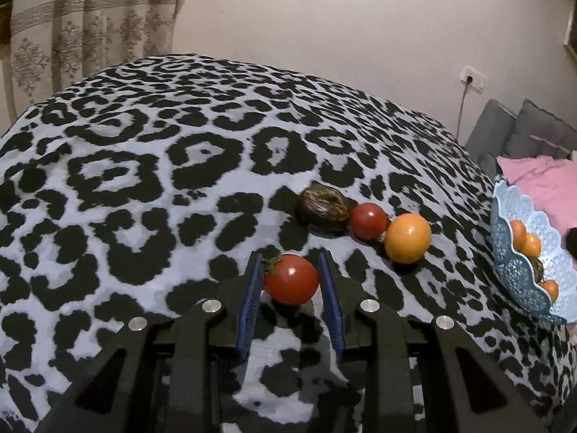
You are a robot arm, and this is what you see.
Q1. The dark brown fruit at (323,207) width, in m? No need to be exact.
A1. About 0.04 meters

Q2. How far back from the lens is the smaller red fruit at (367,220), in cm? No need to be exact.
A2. About 18 centimeters

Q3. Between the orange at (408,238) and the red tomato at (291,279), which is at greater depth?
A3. The orange

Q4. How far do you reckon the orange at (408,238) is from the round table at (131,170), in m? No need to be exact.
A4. About 0.22 meters

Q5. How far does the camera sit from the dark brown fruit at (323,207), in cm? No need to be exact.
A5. About 18 centimeters

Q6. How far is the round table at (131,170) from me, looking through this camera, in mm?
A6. About 176 millimeters

